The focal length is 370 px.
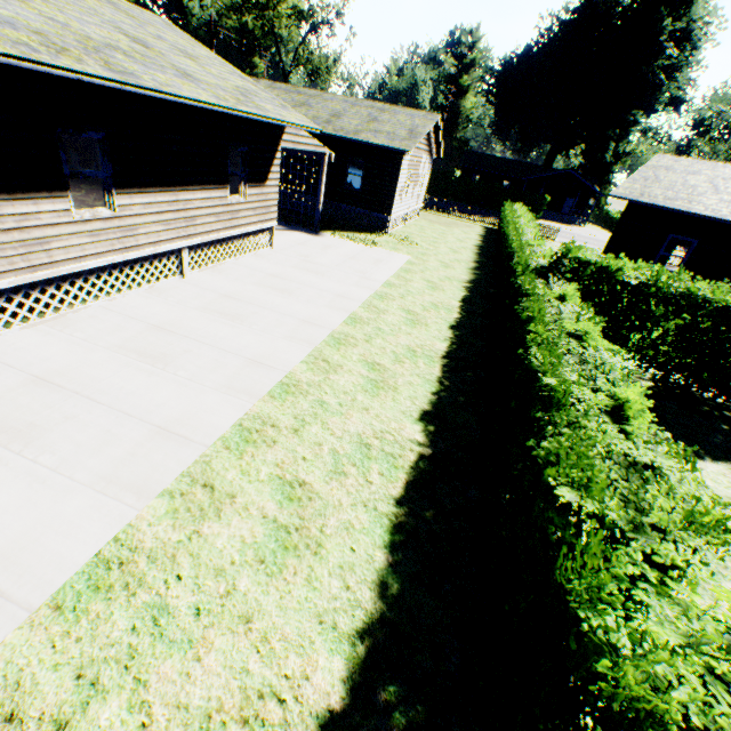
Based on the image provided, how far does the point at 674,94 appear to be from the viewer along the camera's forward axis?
5878 cm

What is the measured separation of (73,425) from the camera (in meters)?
5.48

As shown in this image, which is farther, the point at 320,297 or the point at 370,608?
the point at 320,297

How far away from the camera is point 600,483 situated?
329cm

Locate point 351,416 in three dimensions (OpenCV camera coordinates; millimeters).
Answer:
(-269, 958, 6887)

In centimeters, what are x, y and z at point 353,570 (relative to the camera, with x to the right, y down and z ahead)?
(-14, 248, 442)

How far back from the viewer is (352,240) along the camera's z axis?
19094 millimetres

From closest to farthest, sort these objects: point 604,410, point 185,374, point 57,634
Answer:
point 57,634, point 604,410, point 185,374

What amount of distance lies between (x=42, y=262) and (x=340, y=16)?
248 ft

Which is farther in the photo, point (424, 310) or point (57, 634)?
point (424, 310)

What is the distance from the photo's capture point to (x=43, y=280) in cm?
732

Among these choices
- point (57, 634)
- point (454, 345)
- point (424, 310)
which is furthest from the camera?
point (424, 310)

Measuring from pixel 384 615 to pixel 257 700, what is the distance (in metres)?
1.43

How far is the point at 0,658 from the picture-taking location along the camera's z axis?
3.19m

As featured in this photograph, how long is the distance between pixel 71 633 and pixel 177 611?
89 cm

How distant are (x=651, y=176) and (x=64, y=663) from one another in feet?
77.5

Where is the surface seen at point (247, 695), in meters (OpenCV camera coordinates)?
(-1.06, 2.96, 3.29)

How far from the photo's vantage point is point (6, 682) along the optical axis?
307 centimetres

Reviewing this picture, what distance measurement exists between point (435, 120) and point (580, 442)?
78.9ft

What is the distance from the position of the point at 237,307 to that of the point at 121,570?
7067 millimetres

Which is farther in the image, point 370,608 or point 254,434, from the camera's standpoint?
point 254,434

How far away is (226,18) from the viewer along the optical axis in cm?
7119

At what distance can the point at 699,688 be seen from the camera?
80.0 inches
